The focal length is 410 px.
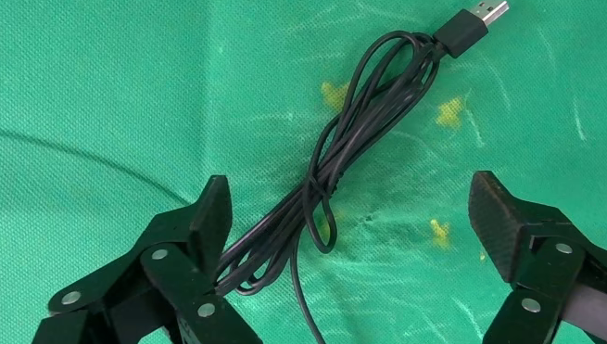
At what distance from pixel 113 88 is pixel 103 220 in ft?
0.192

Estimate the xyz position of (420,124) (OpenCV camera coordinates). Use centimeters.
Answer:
(5.7, -2.3, 19.2)

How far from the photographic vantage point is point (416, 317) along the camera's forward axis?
0.207 metres

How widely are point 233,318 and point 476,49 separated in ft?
0.560

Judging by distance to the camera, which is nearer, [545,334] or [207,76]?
[545,334]

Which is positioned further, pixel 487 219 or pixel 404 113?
pixel 404 113

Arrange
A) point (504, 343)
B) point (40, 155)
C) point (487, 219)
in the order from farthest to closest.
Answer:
point (40, 155)
point (487, 219)
point (504, 343)

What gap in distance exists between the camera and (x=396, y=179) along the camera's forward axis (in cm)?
19.5

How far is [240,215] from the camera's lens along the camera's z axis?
0.190m

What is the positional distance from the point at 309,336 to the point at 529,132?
15.1 centimetres

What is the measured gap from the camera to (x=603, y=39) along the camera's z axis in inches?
7.68

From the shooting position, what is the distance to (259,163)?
0.188 metres

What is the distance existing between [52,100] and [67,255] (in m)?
0.068

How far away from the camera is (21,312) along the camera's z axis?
186 mm

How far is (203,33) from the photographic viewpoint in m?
0.178

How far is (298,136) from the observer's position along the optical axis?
0.189 metres

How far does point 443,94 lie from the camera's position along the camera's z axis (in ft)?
0.628

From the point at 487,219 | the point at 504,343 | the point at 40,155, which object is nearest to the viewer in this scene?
the point at 504,343

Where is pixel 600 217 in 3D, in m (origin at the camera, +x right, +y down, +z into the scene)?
(0.160, 0.024, 0.207)

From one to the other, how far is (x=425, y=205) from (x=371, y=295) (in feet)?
0.174

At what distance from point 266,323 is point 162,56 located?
13.3 centimetres

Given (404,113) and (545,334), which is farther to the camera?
(404,113)

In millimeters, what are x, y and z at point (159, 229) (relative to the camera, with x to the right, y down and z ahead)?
(-40, 16, 117)
